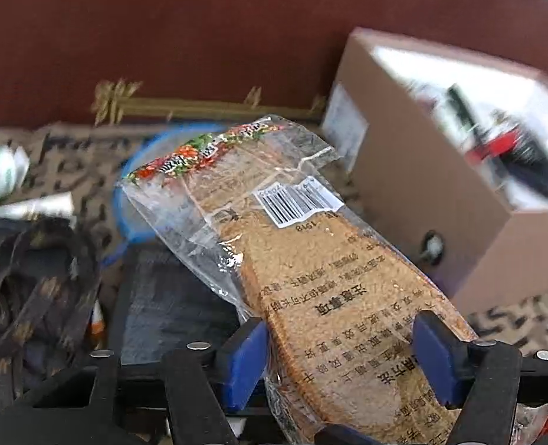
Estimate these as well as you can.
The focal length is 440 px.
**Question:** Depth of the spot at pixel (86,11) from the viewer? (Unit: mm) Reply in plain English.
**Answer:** From the lens, the spot at pixel (86,11) is about 345 millimeters away.

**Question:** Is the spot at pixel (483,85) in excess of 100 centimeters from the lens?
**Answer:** Nope

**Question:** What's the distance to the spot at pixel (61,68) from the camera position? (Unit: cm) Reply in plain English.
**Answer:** The depth of the spot at pixel (61,68) is 37 centimeters.

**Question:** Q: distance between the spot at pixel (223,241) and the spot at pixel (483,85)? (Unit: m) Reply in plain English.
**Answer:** The distance of the spot at pixel (223,241) from the spot at pixel (483,85) is about 0.44 meters.

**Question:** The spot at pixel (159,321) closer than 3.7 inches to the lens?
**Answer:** Nope

